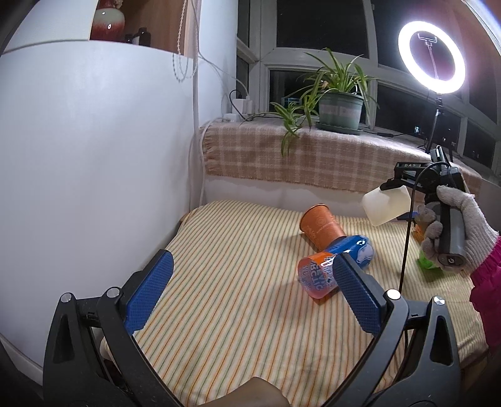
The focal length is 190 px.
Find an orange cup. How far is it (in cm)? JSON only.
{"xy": [320, 224], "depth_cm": 32.4}
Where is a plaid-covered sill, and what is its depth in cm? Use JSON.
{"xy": [297, 160], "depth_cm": 44.0}
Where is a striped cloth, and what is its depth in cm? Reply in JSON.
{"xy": [235, 249], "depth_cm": 34.1}
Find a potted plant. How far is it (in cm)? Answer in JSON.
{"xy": [340, 106], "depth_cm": 43.7}
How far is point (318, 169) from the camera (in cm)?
43.5
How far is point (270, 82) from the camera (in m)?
1.038
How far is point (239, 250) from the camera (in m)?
0.341
